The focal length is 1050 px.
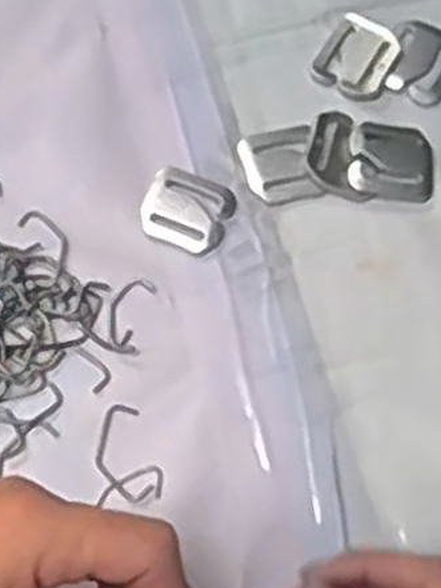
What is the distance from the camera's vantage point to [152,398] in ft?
1.496

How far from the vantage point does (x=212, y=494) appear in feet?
1.455

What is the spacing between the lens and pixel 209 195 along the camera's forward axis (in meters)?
0.488

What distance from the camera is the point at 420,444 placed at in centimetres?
45.9

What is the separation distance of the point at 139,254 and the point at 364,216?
0.104 m

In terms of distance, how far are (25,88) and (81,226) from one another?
0.075m

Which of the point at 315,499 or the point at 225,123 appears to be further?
the point at 225,123

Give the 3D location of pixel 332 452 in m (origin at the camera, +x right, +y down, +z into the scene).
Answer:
(0.048, 0.068, 0.454)

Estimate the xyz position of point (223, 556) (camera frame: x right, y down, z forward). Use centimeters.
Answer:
(0.1, 11.0, 43.5)

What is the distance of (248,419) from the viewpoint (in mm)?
455

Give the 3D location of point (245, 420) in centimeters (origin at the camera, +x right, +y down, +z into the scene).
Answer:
(1.1, 5.5, 45.5)

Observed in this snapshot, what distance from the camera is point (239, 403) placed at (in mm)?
457

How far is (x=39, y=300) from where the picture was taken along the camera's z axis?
0.464 metres

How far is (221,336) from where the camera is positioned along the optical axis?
1.532 ft

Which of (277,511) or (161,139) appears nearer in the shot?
(277,511)

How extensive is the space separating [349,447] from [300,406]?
2.7 centimetres

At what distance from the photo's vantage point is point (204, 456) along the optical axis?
1.473 feet

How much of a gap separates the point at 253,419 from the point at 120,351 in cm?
6.6

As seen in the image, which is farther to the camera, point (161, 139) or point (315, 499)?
point (161, 139)

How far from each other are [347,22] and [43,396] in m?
0.233

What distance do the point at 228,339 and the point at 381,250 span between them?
8.2cm
